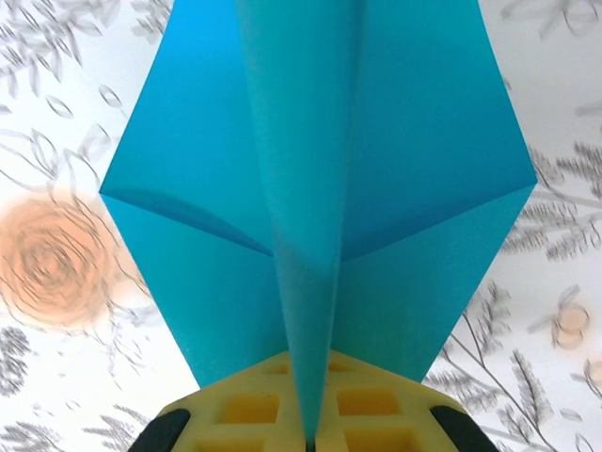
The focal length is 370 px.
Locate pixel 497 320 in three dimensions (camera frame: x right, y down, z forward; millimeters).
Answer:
(60, 29, 113)

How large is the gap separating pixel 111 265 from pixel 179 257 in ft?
0.14

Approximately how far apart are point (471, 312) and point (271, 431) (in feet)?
0.26

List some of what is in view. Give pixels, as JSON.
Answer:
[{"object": "paper plane", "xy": [310, 169]}]

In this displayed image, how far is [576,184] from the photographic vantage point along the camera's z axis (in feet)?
0.35

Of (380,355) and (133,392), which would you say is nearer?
(380,355)

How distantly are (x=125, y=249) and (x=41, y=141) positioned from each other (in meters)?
0.04

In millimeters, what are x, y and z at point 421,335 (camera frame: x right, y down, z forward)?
(28, 26, 87)

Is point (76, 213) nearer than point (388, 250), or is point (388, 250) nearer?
point (388, 250)

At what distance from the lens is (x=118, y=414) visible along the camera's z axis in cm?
11.9

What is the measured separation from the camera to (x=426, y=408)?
0.203 feet

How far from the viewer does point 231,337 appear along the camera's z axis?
3.45 inches

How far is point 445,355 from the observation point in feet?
0.38

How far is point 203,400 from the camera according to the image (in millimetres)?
65

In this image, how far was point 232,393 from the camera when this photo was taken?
6.9cm

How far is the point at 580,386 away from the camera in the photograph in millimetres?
115
